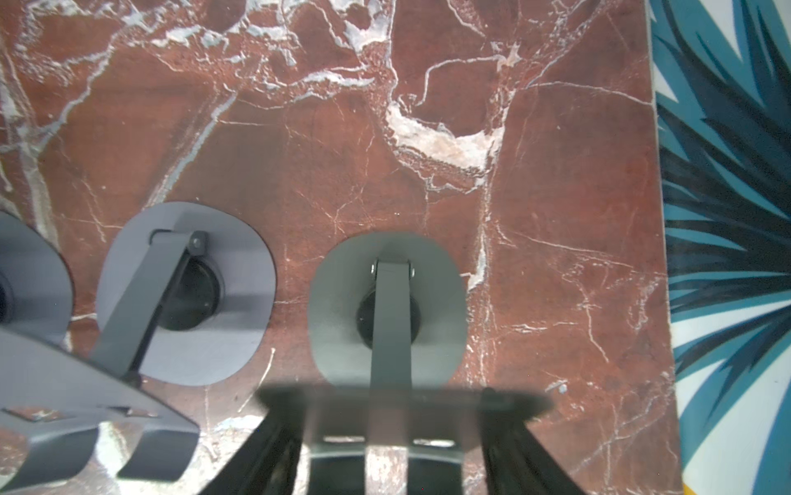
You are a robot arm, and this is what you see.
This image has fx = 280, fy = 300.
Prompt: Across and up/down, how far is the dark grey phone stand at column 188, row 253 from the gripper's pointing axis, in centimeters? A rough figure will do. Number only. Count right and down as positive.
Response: (-9, -3)

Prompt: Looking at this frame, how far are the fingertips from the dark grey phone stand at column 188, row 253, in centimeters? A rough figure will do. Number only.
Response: 11

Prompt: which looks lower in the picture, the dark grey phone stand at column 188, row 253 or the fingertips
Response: the fingertips

